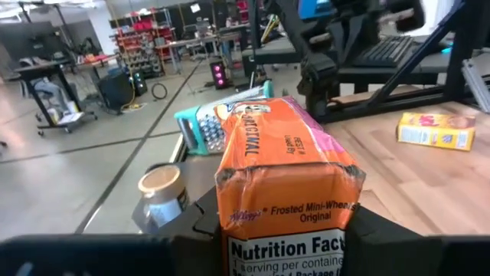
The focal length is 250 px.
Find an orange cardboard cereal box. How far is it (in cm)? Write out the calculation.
Location: (285, 191)
Edge pixels: (216, 187), (362, 187)
Apparent size = 362 − 216 = 146 px
Physical size ≈ 3.9 cm
Distance from the camera = focal length × physical size ÷ apparent size = 250 × 3.9 ÷ 146 = 6.7 cm
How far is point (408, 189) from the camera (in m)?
0.403
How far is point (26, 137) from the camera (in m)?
3.589
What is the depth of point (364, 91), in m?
0.879
